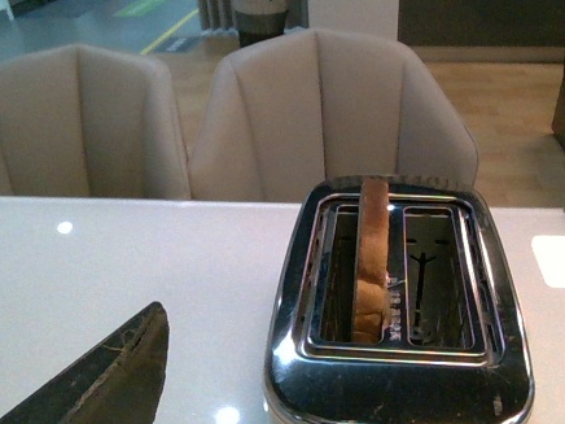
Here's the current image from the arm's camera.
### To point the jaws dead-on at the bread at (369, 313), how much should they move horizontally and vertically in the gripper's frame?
0.5 inches to the right, 5.7 inches down

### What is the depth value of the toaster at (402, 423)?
around 10.0 inches

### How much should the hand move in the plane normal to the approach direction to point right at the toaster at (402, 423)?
1.0 inches to the right, 5.9 inches down

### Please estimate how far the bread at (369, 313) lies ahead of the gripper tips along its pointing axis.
around 6.6 inches

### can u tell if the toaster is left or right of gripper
right

